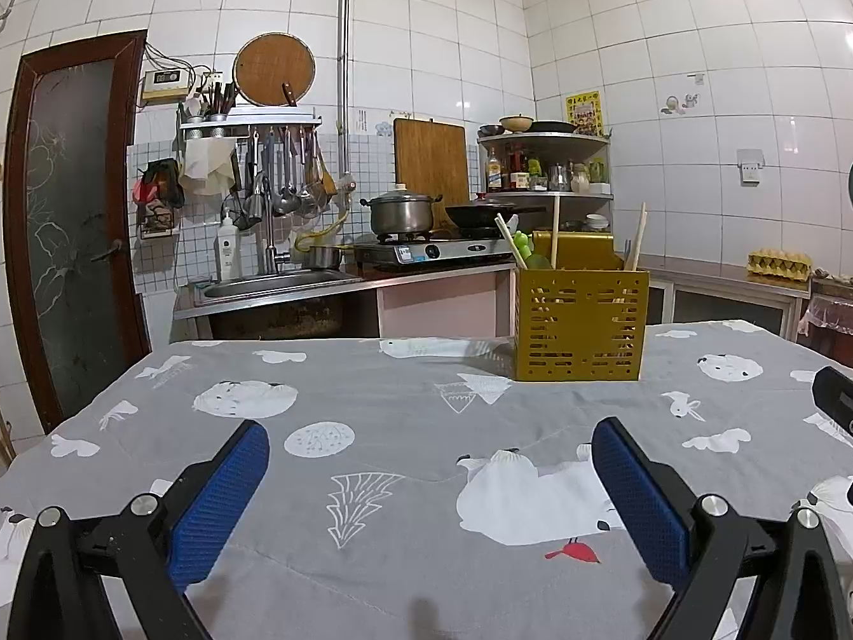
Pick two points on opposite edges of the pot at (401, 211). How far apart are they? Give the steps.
True size ≈ 17.0 cm
Edges: (400, 188), (403, 233)
Apparent size = √((403 - 400)² + (233 - 188)²) = 45 px
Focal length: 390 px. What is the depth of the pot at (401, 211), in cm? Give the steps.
Depth = focal length · true size / apparent size = 390 · 17.0 / 45 = 147.3 cm
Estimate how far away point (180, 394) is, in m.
0.381
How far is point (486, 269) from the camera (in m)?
1.429
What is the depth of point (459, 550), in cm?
19.8
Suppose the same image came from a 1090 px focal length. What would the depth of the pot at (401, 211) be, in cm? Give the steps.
Depth = focal length · true size / apparent size = 1090 · 17.0 / 45 = 411.8 cm
